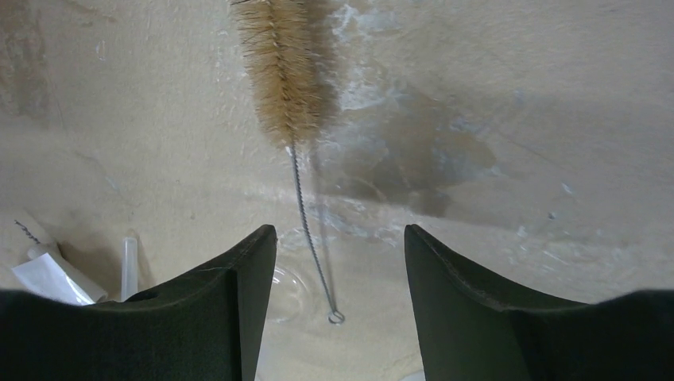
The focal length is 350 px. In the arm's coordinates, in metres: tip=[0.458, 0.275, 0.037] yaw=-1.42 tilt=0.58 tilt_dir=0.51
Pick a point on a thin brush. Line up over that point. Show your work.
Thin brush: pixel (273, 19)
Spot straight below the gripper: (350, 211)
Offset right in the picture ≈ -0.032 m
Offset up in the picture ≈ 0.085 m
Picture right, in the arm's axes = (cos(yaw), sin(yaw)) = (cos(-1.42), sin(-1.42)) = (0.150, -0.989)
Picture up, in the arm's axes = (-sin(yaw), cos(yaw)) = (0.989, 0.150)
Move = offset right × picture right + offset up × picture up = -0.032 × (0.150, -0.989) + 0.085 × (0.989, 0.150) = (0.079, 0.044) m
Target = tip + move = (0.458, 0.275) + (0.079, 0.044) = (0.537, 0.319) m
Distance to move = √(0.079² + 0.044²) = 0.090 m
Lined up already (within 0.02 m)? 0.090 ≥ 0.02, so no
